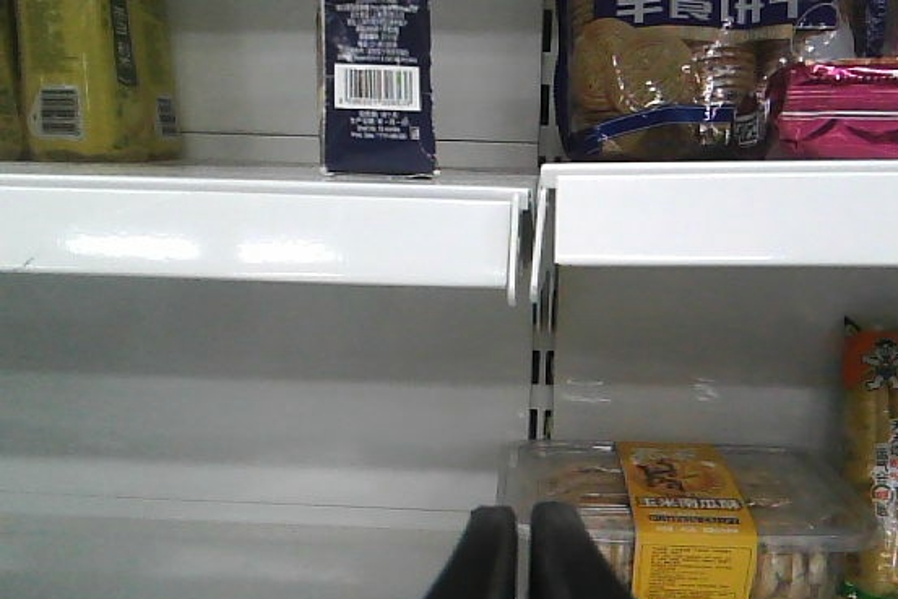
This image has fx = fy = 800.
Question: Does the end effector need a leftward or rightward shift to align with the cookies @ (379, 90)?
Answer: left

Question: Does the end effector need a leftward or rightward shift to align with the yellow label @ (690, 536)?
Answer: right

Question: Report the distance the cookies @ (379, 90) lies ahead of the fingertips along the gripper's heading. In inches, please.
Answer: 8.3

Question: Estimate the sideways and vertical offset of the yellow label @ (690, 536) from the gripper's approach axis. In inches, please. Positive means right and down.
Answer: 4.1, 7.8

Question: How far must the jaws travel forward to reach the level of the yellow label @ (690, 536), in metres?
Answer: 0.308

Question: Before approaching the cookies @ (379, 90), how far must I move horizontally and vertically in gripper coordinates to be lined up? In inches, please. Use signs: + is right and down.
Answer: -2.0, -2.3

